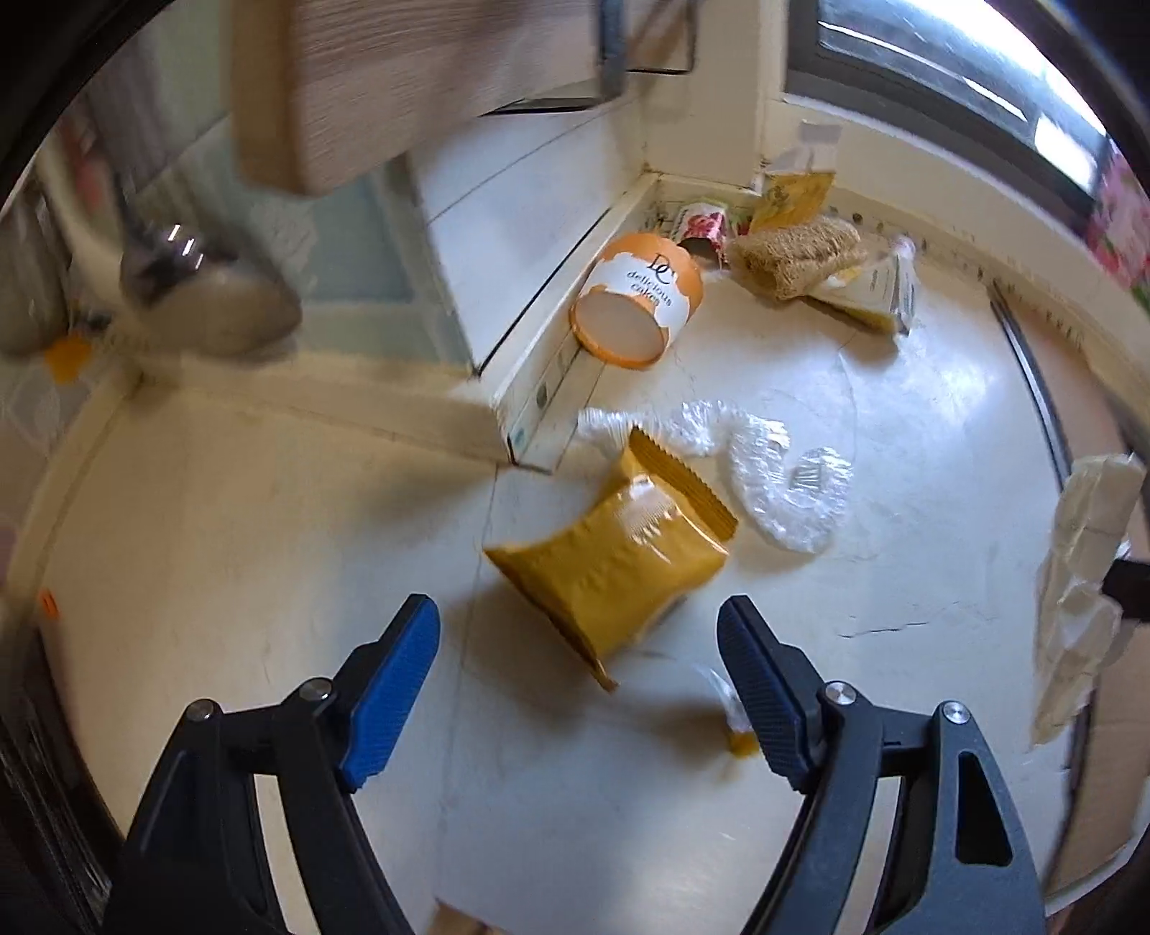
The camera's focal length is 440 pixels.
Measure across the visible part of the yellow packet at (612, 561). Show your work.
True size ~ 7.3 cm
Edges: (549, 619), (703, 481)
Size in pixels = sqrt((703 - 549)**2 + (619 - 481)**2) = 207 px
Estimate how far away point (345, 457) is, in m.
0.21
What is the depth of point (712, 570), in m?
0.14
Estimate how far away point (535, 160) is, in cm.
15.4
